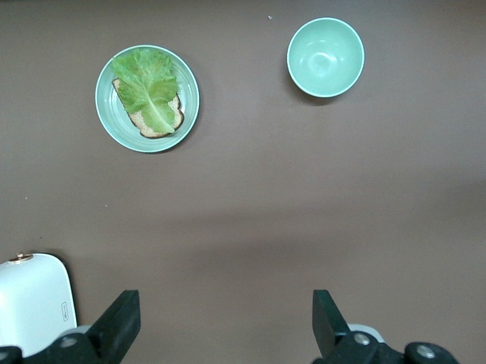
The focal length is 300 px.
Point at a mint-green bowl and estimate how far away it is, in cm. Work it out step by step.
Location: (324, 58)
Opposite edges: (325, 17), (325, 97)
Size in pixels = 97 - 17 = 80 px
Physical size: about 13.5 cm
Depth = focal length * physical size / size in pixels = 300 * 13.5 / 80 = 50.6 cm
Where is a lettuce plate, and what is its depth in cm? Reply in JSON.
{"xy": [147, 98], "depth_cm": 54.3}
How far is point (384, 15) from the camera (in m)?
0.551
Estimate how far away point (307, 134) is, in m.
0.579
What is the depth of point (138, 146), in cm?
57.3
